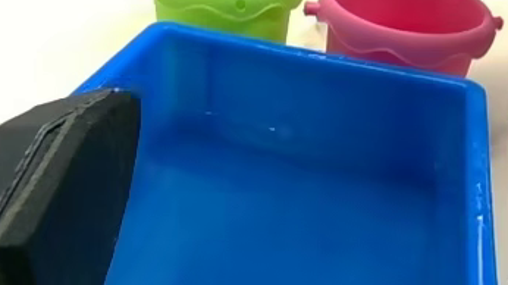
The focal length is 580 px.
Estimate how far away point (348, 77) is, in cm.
32.1
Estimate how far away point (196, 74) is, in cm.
34.2
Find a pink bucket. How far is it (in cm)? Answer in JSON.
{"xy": [366, 2], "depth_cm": 41.9}
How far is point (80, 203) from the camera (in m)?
0.069
